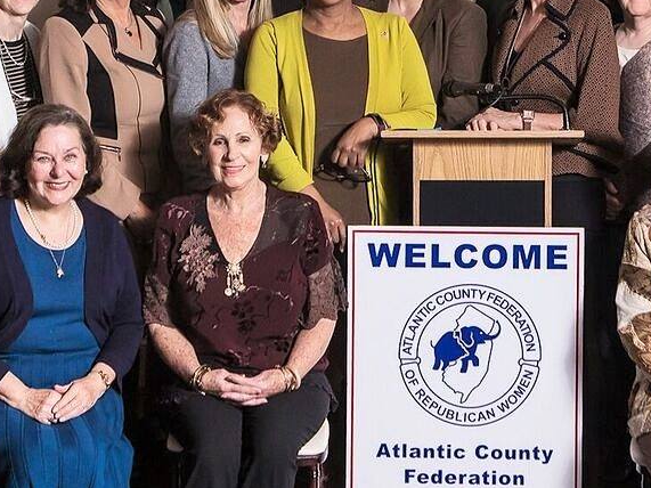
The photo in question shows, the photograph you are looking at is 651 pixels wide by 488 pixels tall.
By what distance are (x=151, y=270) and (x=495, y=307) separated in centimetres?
82

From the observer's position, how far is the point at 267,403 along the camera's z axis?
353 cm

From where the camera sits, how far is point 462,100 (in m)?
4.08

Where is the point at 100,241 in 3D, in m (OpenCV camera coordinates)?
(-0.51, -0.01, 3.50)

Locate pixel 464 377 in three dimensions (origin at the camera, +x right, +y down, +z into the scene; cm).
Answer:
(33, 32, 363)

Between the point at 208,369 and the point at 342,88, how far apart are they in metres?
0.84

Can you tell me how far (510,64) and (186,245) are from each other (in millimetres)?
1055

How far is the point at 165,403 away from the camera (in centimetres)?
357

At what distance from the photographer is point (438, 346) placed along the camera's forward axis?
365 cm

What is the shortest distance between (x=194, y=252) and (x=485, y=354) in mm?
730

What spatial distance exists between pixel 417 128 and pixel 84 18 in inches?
37.1

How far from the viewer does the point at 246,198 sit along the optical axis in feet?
11.7

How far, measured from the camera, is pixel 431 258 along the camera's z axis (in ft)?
11.9

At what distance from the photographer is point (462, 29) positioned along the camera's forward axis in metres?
4.14

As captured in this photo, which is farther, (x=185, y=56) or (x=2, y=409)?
(x=185, y=56)

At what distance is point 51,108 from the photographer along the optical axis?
343 cm

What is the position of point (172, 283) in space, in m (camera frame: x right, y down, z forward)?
(-0.36, 0.09, 3.60)

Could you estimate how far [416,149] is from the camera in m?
3.63

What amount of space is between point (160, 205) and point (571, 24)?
47.0 inches
